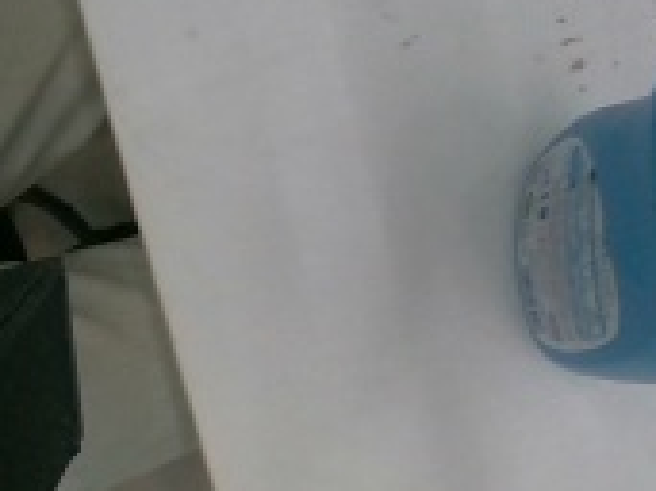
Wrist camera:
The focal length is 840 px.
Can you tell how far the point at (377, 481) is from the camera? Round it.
32 centimetres
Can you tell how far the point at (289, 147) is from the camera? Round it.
34 centimetres
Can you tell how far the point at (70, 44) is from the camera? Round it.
49 centimetres
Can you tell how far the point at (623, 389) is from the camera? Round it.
32 centimetres
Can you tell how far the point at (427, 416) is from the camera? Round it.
32 centimetres
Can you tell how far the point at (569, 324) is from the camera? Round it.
26 centimetres
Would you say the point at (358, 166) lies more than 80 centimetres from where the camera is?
No
